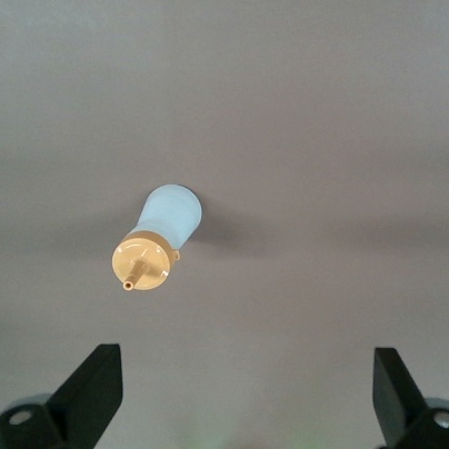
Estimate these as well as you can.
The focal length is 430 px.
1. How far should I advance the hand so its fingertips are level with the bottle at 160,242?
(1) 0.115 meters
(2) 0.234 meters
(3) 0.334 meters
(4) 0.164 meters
2
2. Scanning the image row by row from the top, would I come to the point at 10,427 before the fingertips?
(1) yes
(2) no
2
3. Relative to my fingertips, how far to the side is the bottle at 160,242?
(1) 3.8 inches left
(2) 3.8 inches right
1
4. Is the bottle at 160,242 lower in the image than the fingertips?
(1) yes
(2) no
2
